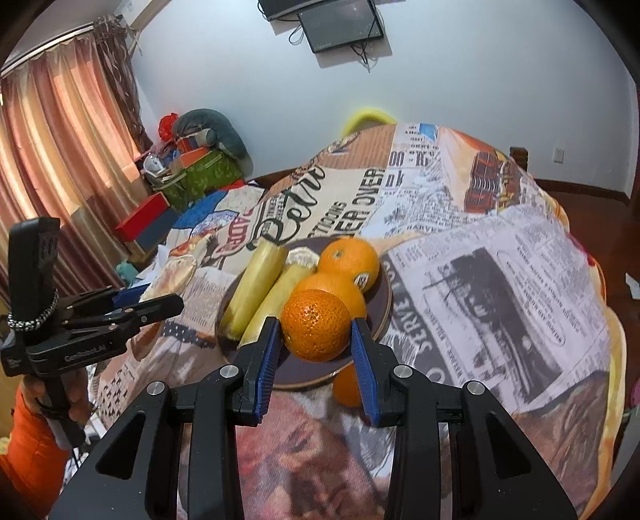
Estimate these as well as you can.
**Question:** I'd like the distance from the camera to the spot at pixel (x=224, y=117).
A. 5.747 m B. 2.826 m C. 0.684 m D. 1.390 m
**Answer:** D

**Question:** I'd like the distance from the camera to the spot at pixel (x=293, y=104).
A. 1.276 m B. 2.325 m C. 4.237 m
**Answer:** A

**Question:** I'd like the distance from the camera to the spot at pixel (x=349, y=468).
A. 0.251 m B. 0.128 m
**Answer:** B

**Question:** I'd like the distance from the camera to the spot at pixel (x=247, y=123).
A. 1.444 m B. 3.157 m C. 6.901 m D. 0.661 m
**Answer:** A

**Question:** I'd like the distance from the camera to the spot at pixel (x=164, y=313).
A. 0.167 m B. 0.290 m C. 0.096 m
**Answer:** A

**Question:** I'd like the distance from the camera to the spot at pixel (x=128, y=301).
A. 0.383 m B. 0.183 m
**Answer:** B

